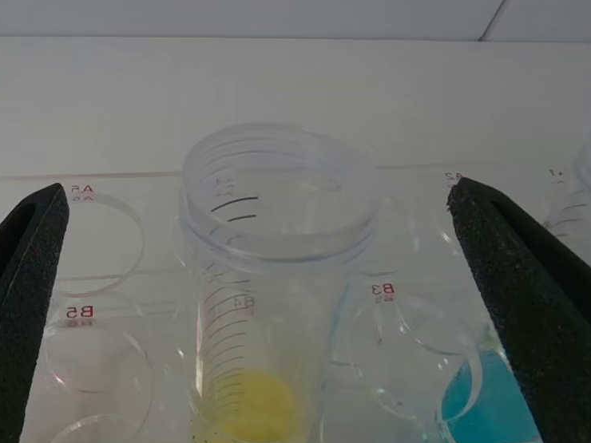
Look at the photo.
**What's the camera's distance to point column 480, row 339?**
Around 208 mm

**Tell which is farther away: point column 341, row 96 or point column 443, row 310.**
Point column 341, row 96

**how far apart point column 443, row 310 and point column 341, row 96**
Around 124 mm

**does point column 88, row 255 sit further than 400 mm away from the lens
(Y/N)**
N

